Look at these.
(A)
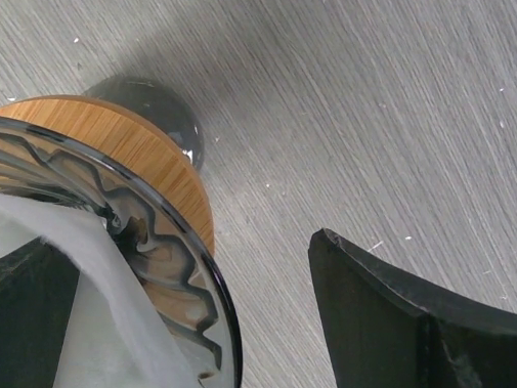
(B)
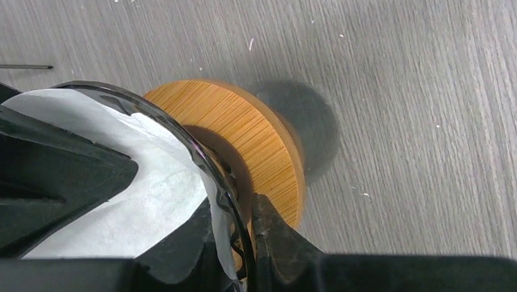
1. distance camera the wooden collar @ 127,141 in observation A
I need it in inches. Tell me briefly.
The depth is 5.2 in.
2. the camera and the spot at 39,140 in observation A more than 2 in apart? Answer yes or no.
yes
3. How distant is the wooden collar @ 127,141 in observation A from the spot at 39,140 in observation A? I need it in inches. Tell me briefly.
They're about 2.1 in apart.
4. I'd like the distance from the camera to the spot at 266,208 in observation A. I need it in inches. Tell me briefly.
I'd estimate 11.8 in.
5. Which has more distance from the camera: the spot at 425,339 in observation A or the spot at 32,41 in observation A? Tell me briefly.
The spot at 32,41 in observation A lies farther out.
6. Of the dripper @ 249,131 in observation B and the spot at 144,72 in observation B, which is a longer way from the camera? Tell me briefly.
the spot at 144,72 in observation B
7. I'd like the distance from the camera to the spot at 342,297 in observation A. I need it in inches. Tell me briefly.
The spot at 342,297 in observation A sits about 4.7 in away.
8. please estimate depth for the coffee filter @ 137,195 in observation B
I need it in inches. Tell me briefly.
Roughly 6.1 in from the viewpoint.
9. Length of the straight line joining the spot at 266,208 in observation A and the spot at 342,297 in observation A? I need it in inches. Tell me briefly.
Roughly 7.1 in in a straight line.
